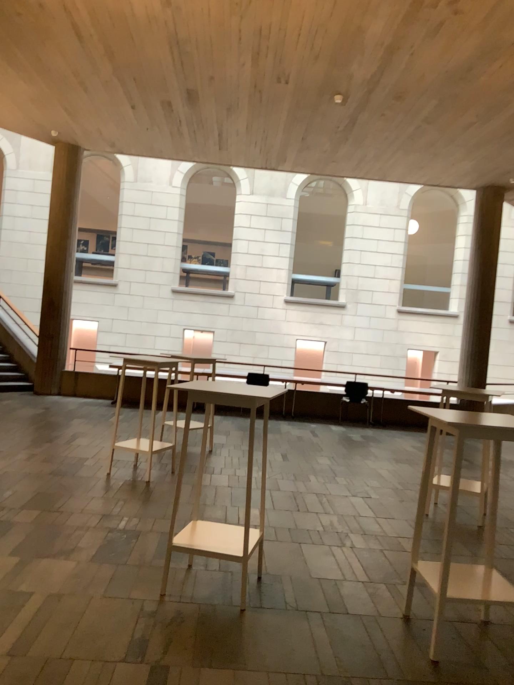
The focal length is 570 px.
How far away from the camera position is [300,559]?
12.6 feet

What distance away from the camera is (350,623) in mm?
3031

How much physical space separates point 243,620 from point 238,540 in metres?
0.48

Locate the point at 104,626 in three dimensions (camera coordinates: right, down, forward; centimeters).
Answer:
(-75, 140, 278)

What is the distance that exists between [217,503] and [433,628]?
97.1 inches

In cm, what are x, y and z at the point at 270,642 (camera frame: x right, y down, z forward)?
(6, 148, 279)

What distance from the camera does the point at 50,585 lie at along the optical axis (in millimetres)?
3148

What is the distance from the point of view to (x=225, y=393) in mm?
3268

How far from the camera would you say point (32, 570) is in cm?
333

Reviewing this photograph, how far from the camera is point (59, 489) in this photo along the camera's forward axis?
4781 millimetres

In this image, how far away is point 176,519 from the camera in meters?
4.41

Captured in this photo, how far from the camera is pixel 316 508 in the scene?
16.2 ft

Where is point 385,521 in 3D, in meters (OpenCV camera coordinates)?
(1.06, 1.51, 4.73)

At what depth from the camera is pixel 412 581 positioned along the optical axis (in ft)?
10.8
